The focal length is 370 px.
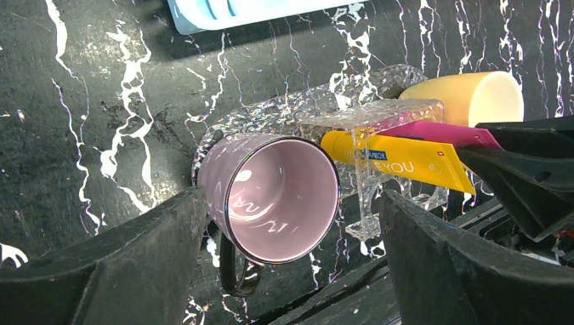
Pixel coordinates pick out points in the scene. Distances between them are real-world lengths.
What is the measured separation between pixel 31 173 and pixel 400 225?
257 mm

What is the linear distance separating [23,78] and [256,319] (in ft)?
0.919

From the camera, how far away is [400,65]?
0.400m

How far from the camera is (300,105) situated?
0.349 meters

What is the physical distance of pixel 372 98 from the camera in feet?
1.270

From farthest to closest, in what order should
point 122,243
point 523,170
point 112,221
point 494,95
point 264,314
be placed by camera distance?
1. point 264,314
2. point 494,95
3. point 112,221
4. point 523,170
5. point 122,243

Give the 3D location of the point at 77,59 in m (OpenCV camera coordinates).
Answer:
(-0.149, -0.073, 0.262)

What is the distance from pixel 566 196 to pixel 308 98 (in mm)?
221

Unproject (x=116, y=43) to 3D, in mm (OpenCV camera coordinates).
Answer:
(-126, -88, 271)

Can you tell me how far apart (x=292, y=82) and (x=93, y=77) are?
0.540ft

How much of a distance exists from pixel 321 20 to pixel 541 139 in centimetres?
21.3

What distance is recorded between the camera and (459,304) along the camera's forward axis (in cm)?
7.8

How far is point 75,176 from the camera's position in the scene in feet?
0.894

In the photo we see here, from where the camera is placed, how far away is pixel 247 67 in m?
0.321

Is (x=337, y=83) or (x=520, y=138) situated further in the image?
(x=337, y=83)

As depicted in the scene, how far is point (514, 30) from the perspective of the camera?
484 millimetres

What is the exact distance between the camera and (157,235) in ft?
0.333

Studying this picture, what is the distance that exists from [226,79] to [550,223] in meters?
0.257

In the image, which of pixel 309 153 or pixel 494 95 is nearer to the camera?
pixel 309 153

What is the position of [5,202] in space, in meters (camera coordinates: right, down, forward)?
(-0.193, 0.028, 0.256)

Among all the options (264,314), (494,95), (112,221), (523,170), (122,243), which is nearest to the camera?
(122,243)

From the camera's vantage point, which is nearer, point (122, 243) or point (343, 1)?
point (122, 243)

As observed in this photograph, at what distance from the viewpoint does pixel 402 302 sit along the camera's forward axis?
118 millimetres
